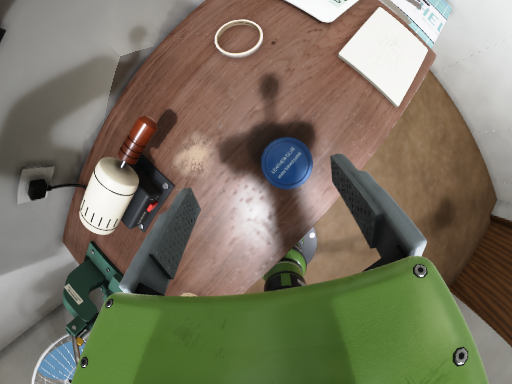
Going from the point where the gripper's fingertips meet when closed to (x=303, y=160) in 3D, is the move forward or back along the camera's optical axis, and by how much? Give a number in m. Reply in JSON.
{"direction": "forward", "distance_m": 0.123}

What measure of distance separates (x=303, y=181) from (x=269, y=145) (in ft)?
0.223

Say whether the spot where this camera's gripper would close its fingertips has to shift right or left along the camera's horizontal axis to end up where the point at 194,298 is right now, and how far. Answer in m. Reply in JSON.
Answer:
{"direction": "left", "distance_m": 0.021}

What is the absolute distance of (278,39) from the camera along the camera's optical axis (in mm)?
278

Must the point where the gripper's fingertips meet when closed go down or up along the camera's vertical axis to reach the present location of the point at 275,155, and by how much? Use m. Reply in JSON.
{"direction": "up", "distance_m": 0.044}

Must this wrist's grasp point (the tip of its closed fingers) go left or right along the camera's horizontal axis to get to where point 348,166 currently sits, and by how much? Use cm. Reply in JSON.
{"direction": "right", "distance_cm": 5.2}

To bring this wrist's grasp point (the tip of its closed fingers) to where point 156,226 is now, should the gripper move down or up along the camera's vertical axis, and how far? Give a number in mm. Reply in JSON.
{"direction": "down", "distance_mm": 26}

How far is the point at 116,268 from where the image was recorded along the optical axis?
0.363 m

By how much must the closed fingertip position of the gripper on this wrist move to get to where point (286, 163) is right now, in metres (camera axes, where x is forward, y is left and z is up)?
(0.125, -0.038, 0.033)

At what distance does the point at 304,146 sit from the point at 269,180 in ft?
0.221

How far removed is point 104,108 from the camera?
30.0cm

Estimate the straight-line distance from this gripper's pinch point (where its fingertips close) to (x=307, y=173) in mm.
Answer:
142

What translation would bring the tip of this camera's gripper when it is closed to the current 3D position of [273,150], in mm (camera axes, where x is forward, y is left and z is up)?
(124, -20, 51)

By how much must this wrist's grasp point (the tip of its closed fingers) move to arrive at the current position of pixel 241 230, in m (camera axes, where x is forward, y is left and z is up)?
(0.184, 0.028, -0.070)

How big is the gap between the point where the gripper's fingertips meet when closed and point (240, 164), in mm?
175

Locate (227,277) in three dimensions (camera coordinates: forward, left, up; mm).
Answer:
(346, 53, -158)

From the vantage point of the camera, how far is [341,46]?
0.271m

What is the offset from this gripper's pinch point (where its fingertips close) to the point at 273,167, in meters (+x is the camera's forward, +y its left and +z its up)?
(0.127, -0.020, 0.028)

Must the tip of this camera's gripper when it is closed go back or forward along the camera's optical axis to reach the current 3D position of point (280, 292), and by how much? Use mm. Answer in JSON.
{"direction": "back", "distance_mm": 101}

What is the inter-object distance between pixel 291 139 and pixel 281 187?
6.7 cm
